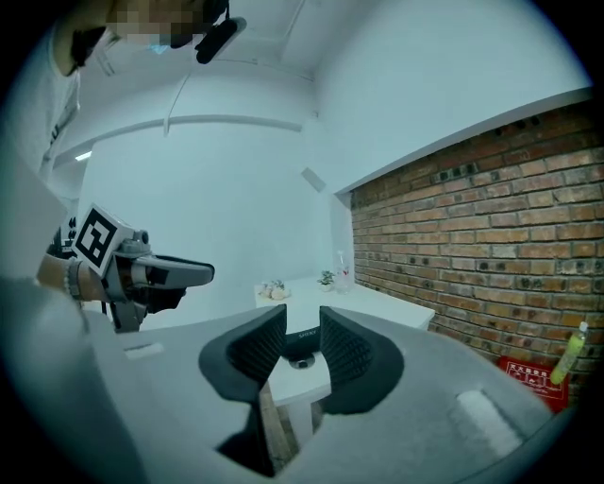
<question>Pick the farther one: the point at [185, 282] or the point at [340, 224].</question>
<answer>point at [340, 224]</answer>
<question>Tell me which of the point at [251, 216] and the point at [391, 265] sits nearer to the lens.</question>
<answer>point at [391, 265]</answer>
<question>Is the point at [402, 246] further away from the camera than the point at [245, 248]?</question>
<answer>no</answer>
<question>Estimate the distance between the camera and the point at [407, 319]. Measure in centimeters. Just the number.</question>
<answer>38.9</answer>
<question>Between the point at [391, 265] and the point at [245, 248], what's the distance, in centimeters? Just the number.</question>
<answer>98.6</answer>
